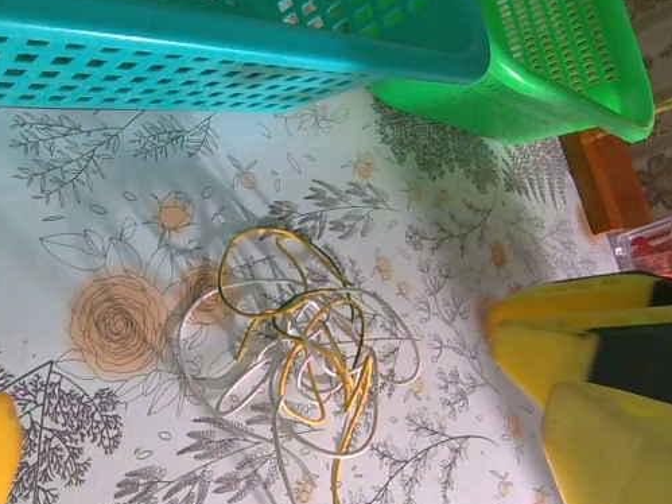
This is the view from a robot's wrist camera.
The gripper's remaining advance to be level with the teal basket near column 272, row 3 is 25.4 cm.
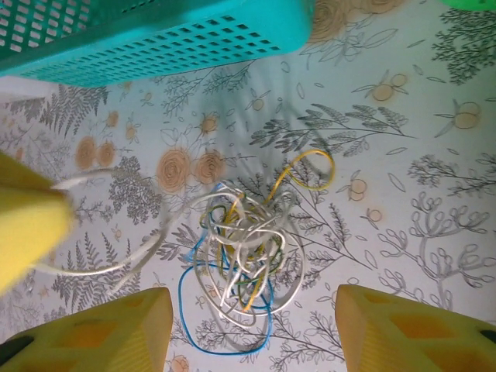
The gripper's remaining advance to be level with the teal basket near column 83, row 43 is 12.5 cm.
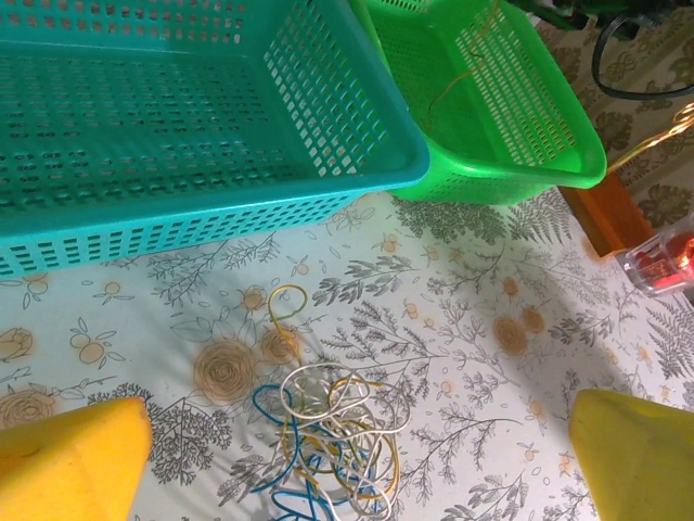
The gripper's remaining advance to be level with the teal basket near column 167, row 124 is 28.2 cm.
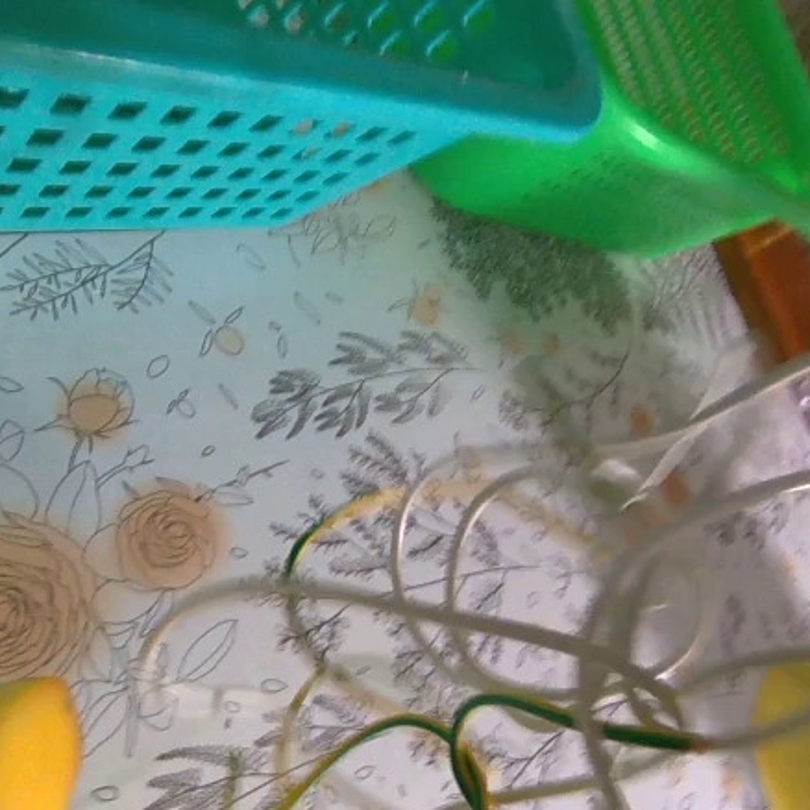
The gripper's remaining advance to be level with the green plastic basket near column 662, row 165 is 19.1 cm.
